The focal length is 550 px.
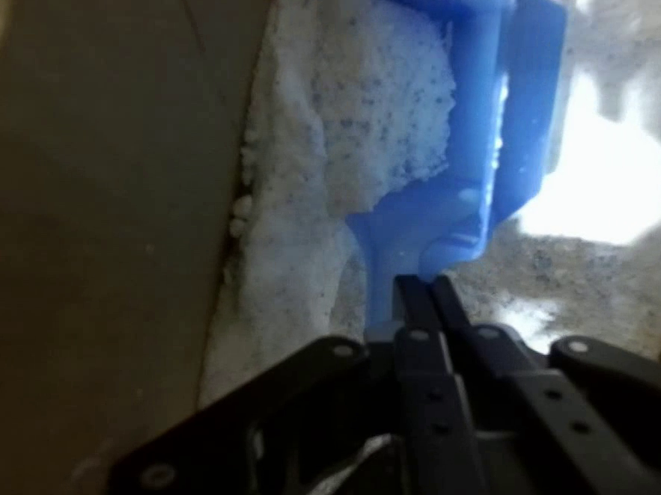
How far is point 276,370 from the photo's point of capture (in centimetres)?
11.3

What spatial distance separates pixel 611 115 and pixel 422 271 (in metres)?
0.108

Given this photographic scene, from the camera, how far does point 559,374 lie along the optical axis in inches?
4.12

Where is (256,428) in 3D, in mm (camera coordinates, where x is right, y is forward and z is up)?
(-13, 95, -32)

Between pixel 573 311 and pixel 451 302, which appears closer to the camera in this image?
pixel 451 302

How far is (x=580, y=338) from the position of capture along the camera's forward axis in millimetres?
124

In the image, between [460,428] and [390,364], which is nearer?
[460,428]

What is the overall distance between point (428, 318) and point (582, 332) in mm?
101

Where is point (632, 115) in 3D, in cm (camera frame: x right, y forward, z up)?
(11.8, 21.7, 5.2)

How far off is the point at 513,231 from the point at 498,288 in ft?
0.077

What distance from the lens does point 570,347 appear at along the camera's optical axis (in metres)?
0.121

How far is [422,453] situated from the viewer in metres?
0.082

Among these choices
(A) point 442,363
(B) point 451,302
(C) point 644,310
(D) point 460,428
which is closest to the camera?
(D) point 460,428

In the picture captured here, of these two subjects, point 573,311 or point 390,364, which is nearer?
point 390,364

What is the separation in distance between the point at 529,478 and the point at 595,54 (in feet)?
0.625

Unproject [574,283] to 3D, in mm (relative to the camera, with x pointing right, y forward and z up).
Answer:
(94, 212, -14)

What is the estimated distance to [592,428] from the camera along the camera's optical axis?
89 mm

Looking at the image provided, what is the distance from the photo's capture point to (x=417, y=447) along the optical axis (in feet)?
0.276

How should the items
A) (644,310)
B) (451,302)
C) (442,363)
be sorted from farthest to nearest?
(644,310)
(451,302)
(442,363)

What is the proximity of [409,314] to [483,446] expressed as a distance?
0.053 metres

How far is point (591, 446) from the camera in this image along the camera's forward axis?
0.277 ft

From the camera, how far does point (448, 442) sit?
0.086 metres

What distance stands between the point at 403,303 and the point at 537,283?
8.7 centimetres
